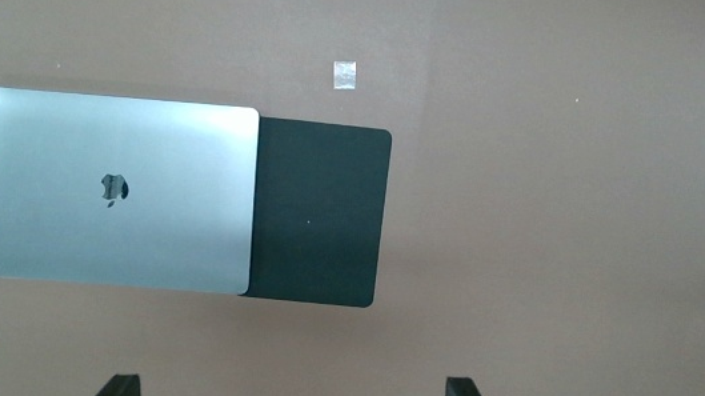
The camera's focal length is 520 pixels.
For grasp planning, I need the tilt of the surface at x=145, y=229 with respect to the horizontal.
1 deg.

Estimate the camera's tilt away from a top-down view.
9 deg.

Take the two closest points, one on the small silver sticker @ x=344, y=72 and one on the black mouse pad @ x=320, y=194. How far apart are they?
4.0 centimetres.

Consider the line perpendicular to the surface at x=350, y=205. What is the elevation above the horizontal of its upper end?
89 deg.

